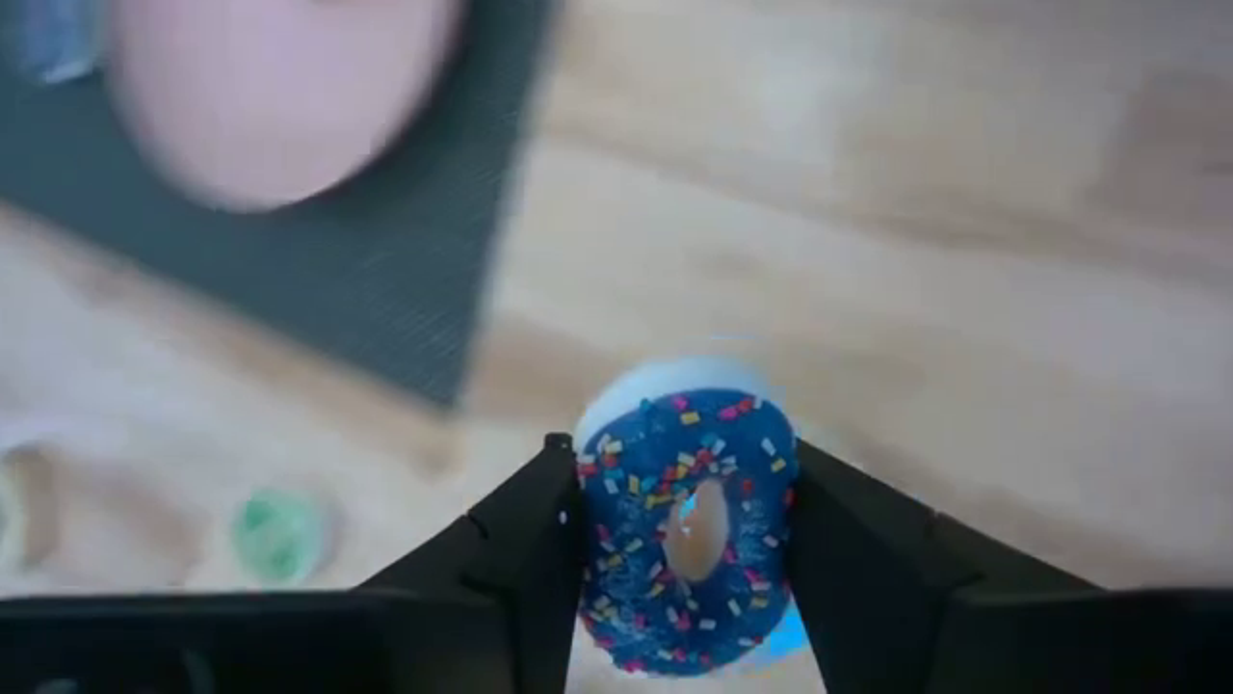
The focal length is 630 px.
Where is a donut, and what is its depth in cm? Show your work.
Pixel: (682, 432)
Opposite edges: (589, 521), (785, 514)
Size in pixels = √((785 − 589)² + (521 − 514)²) = 196 px
Physical size ≈ 2.9 cm
Distance = focal length × physical size / size in pixels = 630 × 2.9 / 196 = 9.3 cm
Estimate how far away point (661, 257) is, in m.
0.236
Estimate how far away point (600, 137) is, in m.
0.240
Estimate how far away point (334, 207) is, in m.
0.293
